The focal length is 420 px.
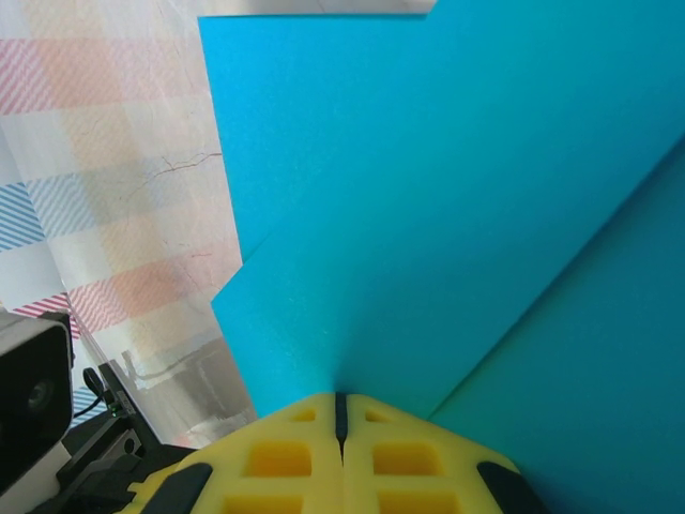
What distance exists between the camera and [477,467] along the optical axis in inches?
2.39

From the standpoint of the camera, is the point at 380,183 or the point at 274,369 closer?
the point at 380,183

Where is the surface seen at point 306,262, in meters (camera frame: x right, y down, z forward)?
(-0.006, 0.001, 0.081)

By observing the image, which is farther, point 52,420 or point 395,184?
point 52,420

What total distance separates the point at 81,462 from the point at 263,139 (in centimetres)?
15.5

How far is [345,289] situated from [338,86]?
0.034m

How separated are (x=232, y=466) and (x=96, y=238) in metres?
0.252

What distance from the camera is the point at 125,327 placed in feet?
0.997

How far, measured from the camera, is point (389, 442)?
7.0cm

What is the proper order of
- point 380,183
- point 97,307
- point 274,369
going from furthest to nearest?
point 97,307
point 274,369
point 380,183

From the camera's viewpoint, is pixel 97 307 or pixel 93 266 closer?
pixel 93 266

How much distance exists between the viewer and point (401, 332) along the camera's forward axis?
2.75 inches

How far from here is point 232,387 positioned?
0.157m

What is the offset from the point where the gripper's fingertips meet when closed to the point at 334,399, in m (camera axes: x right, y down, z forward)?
(-0.002, -0.006, -0.007)

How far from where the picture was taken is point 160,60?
0.361 ft

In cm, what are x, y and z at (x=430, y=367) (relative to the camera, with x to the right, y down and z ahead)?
(1.5, 1.8, 6.8)

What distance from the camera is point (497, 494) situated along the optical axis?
0.180 ft

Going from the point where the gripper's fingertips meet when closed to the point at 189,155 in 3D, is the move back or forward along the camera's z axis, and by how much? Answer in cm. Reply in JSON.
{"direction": "forward", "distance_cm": 2.4}

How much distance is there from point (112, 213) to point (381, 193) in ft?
0.629

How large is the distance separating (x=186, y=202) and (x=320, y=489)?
9.8 centimetres

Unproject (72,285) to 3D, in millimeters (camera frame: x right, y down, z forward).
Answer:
(-320, 32, 502)

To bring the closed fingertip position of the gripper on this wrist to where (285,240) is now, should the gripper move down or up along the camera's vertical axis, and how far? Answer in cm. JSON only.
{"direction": "up", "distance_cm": 3.9}

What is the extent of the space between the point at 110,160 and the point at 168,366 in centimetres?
11.6

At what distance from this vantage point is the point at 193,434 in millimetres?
250

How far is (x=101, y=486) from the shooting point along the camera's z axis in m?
0.137

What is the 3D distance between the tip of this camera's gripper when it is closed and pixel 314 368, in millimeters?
13

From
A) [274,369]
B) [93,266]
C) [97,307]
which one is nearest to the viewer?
[274,369]
